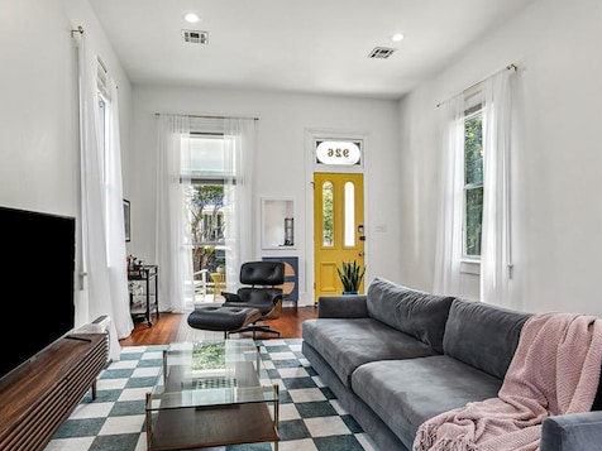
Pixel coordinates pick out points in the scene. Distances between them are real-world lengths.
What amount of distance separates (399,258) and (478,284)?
6.24 feet

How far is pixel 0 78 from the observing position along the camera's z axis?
2.13 meters

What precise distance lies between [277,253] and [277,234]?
280 millimetres

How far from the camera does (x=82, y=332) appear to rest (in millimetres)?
2720

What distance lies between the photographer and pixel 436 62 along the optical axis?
201 inches

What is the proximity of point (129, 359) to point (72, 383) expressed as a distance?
4.97ft

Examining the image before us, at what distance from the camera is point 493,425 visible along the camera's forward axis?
1.51 metres

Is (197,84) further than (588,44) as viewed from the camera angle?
Yes

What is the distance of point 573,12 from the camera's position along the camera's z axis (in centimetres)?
343

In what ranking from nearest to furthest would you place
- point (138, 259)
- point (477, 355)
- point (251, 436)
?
point (251, 436) < point (477, 355) < point (138, 259)

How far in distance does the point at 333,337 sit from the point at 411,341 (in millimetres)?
508

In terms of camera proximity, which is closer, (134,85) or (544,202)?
(544,202)

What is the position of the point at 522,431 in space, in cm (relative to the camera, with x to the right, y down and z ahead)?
(76, 71, 146)

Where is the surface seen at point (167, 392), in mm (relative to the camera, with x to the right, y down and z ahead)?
(-691, 862, 2093)

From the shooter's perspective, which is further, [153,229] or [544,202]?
[153,229]

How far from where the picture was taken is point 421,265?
583 cm

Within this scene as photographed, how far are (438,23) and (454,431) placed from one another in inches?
154

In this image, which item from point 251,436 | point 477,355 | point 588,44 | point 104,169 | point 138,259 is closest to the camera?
point 251,436

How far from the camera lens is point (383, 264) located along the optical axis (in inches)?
253

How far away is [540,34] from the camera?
3.77 m

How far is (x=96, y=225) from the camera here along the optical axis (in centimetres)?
335

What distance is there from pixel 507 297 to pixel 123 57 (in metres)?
4.91

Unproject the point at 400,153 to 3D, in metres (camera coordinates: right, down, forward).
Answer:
(1.53, -1.12, 6.49)
